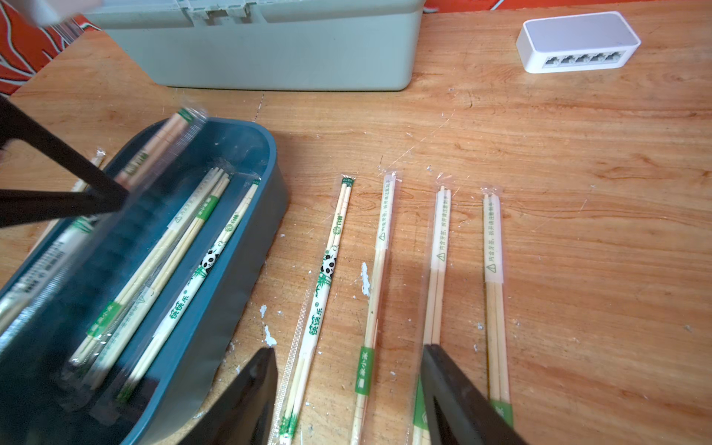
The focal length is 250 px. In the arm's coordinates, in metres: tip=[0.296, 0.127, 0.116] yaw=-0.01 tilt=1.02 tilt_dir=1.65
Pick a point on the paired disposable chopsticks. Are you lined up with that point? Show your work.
Paired disposable chopsticks: pixel (327, 269)
Where the gripper would land if it went straight down: (368, 369)
Gap right in the picture ≈ -0.034 m
Gap up in the picture ≈ 0.072 m
Picture right, in the arm's axes = (cos(yaw), sin(yaw)) = (cos(-0.01), sin(-0.01)) = (1.000, -0.010)
Picture up, in the arm's axes = (-sin(yaw), cos(yaw)) = (0.010, 1.000)
Move = gap right × picture right + gap up × picture up = -0.034 × (1.000, -0.010) + 0.072 × (0.010, 1.000) = (-0.033, 0.072) m
Goal = tip + move = (0.296, 0.127) + (-0.033, 0.072) = (0.263, 0.199) m
Distance to move = √((-0.033)² + 0.072²) = 0.079 m
Lined up (within 0.02 m)? 0.079 ≥ 0.02, so no
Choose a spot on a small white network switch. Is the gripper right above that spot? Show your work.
Small white network switch: pixel (577, 39)
Where the gripper would land if it went straight down: (368, 369)
Gap right in the picture ≈ 0.253 m
Gap up in the picture ≈ 0.307 m
Picture right, in the arm's axes = (cos(yaw), sin(yaw)) = (cos(-0.01), sin(-0.01)) = (1.000, -0.010)
Picture up, in the arm's axes = (-sin(yaw), cos(yaw)) = (0.010, 1.000)
Move = gap right × picture right + gap up × picture up = 0.253 × (1.000, -0.010) + 0.307 × (0.010, 1.000) = (0.256, 0.304) m
Goal = tip + move = (0.296, 0.127) + (0.256, 0.304) = (0.552, 0.431) m
Distance to move = √(0.256² + 0.304²) = 0.397 m
Lined up (within 0.02 m)? 0.397 ≥ 0.02, so no
